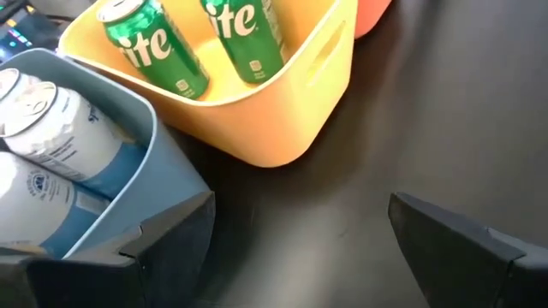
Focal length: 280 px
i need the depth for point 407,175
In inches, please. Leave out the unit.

9.3

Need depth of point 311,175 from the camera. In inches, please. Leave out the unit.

10.2

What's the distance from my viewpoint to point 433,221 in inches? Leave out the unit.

3.1

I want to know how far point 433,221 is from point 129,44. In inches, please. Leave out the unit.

12.1

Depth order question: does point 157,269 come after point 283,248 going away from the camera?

nope

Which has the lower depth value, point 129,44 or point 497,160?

point 497,160

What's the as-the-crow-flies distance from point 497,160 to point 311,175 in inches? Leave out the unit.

6.0

